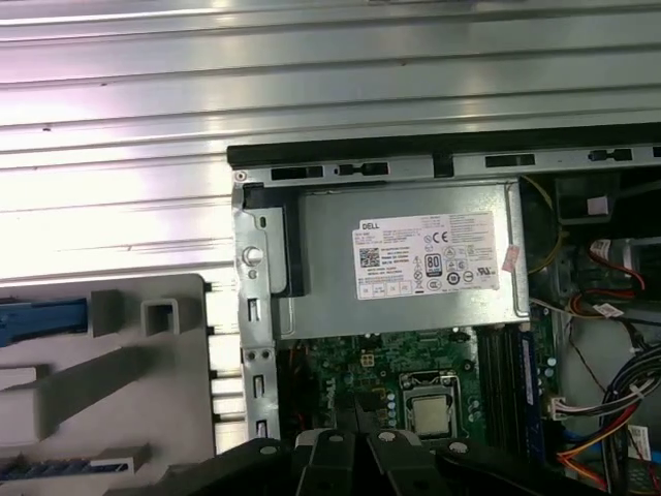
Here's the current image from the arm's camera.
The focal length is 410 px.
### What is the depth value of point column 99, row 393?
About 29.6 cm.

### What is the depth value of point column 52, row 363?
About 35.8 cm.

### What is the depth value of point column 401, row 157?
About 21.2 cm.

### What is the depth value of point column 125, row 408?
About 36.0 cm.

